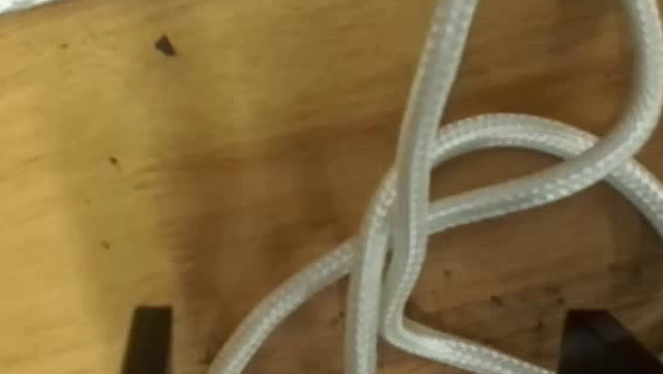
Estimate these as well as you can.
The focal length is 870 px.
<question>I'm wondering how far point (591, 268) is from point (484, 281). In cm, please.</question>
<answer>2.3</answer>
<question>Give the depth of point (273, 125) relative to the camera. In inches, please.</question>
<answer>7.4</answer>
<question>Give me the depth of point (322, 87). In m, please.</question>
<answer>0.186</answer>
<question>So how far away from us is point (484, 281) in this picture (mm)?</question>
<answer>200</answer>
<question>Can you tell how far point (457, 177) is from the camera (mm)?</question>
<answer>192</answer>
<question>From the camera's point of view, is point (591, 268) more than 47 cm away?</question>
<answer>No.</answer>
